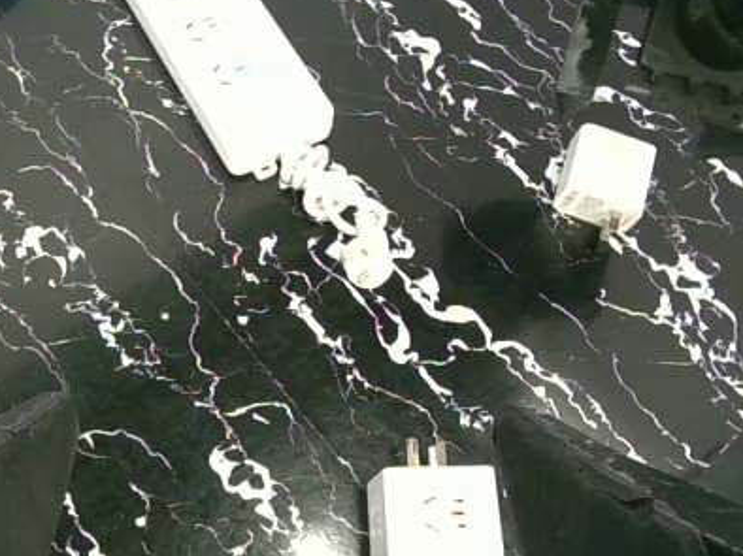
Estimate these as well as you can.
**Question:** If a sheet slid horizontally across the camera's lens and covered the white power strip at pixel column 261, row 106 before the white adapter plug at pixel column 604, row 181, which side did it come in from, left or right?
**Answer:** Left.

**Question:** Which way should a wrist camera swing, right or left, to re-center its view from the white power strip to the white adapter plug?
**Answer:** Right.

